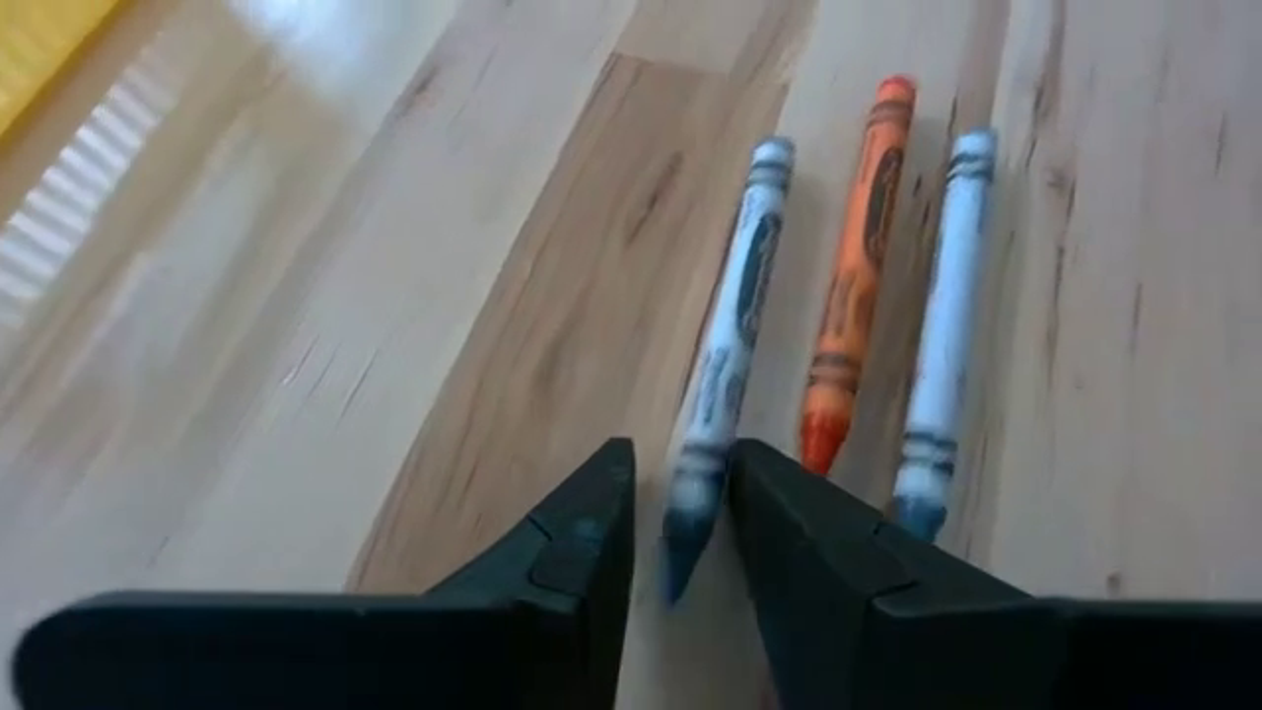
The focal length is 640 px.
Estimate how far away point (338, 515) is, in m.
0.112
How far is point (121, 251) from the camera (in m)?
0.137
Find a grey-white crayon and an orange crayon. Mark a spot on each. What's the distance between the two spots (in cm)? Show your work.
Grey-white crayon: pixel (695, 499), depth ≈ 10.4 cm
Orange crayon: pixel (870, 208), depth ≈ 12.3 cm
Gap across the image ≈ 6.3 cm
Depth gap = 12.3 - 10.4 = 1.9 cm
Distance = √(gap across the image² + depth gap²) = √(6.3² + 1.9²) = 6.6 cm
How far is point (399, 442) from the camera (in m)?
0.117
